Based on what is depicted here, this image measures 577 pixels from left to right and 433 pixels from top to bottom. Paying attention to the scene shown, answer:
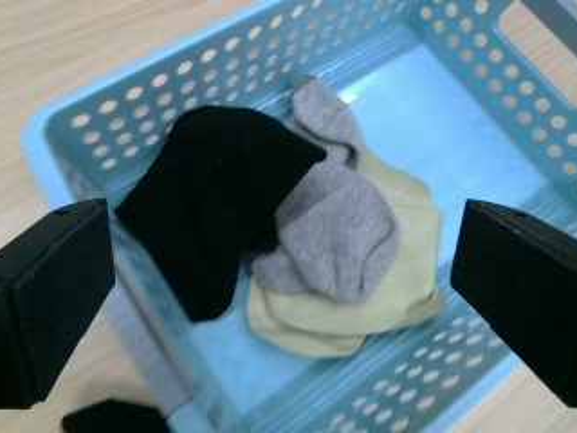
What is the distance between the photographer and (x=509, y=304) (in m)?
0.086

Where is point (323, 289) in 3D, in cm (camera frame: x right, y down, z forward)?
(1.9, 4.1, 22.3)

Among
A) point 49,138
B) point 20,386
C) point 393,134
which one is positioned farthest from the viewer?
point 393,134

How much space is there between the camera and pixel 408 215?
252mm

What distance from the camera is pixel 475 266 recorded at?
9.7cm

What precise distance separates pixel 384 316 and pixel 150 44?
253 millimetres

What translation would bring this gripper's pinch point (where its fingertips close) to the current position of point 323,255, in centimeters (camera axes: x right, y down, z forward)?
(1.8, 2.0, 11.2)

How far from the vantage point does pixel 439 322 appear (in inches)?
9.70

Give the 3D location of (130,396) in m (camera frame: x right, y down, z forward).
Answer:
(-0.091, 0.103, 0.217)

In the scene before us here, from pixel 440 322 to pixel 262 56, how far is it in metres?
0.197

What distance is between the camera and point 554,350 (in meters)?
0.075

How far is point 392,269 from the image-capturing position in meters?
0.243

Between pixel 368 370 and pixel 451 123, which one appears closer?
pixel 368 370

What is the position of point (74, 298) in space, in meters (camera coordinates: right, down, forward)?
(-0.044, 0.017, 0.077)

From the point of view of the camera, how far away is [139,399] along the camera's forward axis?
0.713 ft

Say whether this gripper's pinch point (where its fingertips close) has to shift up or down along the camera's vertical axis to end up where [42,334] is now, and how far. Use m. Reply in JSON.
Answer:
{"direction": "down", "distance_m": 0.019}

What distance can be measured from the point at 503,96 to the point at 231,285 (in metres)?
0.232

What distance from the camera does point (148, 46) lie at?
28.6 cm

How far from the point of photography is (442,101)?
0.996 ft

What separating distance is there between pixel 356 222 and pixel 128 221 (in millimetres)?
137

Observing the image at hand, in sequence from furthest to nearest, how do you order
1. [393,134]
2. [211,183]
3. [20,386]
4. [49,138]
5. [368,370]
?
1. [393,134]
2. [368,370]
3. [211,183]
4. [49,138]
5. [20,386]

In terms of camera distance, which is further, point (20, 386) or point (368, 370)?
point (368, 370)

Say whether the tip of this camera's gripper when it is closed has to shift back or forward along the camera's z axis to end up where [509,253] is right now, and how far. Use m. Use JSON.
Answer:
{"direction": "back", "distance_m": 0.026}

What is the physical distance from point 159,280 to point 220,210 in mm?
57

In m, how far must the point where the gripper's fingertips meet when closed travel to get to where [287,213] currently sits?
0.117

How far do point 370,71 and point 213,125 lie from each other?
0.148 meters
